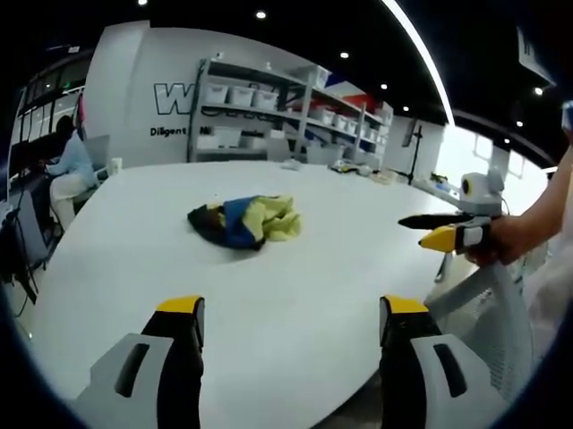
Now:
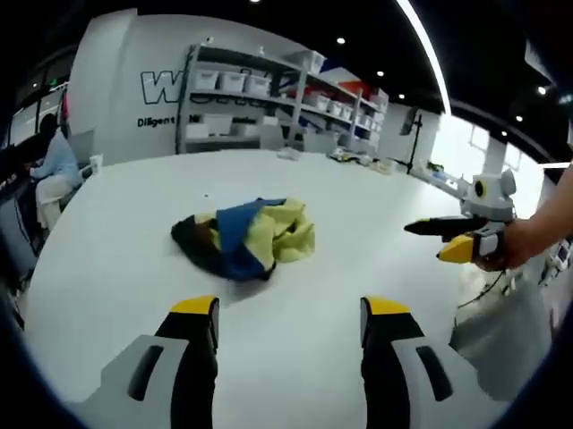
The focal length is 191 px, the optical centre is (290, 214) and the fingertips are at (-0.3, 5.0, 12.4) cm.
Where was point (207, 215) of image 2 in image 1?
[216, 204]
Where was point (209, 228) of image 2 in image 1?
[217, 212]
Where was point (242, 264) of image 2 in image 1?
[239, 235]
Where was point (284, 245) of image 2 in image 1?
[273, 228]
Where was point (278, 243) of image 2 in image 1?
[269, 226]
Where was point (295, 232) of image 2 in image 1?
[282, 219]
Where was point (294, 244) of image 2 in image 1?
[281, 228]
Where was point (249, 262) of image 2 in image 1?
[244, 233]
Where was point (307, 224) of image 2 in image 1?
[294, 214]
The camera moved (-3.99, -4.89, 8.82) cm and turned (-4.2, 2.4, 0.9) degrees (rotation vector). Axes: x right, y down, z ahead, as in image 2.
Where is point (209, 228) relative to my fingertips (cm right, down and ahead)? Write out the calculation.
Match in image 1: (217, 212)
Lens distortion: small
Without the rotation = (217, 212) rotated by (4.2, -2.4, -0.9) degrees = (207, 199)
Disparity in y = 199 − 228 = -29 px
Pixels from centre = 199 − 214 = -15 px
Depth = (focal length × move down − pixels from centre × move ahead) / disparity = (191 × (-4.89) − (-15) × 8.82) / (-29) = (-933.99 − (-132.3)) / (-29) = -801.69 / (-29) = 27.6 cm
Right of the camera ≈ -12.6 cm
Down from the camera ≈ 2.2 cm
Offset = (right, down, depth) − fingertips = (-12.6, 2.2, 27.6) − (-0.3, 5.0, 12.4) = (-12.3, -2.8, 15.2) cm
Would closing now pinch that exact spot? no
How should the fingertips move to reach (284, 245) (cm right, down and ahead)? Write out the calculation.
Match in image 1: (273, 228)
Lens distortion: small
Without the rotation = (273, 228) rotated by (4.2, -2.4, -0.9) degrees = (265, 214)
Disparity in y = 214 − 245 = -31 px
Pixels from centre = 214 − 214 = 0 px
Depth = (focal length × move down − pixels from centre × move ahead) / disparity = (191 × (-4.89) − 0 × 8.82) / (-31) = (-933.99 − 0) / (-31) = -933.99 / (-31) = 30.1 cm
Right of the camera = (x − centre x) × depth / focal length = (284 − 290) × 30.1 / 191 = -0.9 cm
Down from the camera = (y − centre y) × depth / focal length = (245 − 214) × 30.1 / 191 = 4.9 cm
Offset = (right, down, depth) − fingertips = (-0.9, 4.9, 30.1) − (-0.3, 5.0, 12.4) = (-0.6, -0.1, 17.7) cm
Would closing now pinch that exact spot? no
